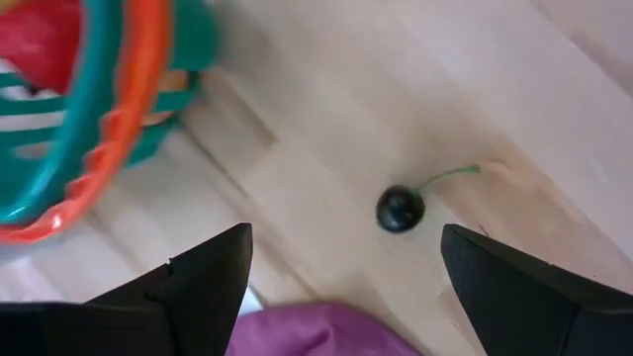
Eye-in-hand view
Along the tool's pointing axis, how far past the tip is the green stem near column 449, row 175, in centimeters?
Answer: 7.7
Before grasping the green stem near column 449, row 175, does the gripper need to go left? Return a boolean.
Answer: false
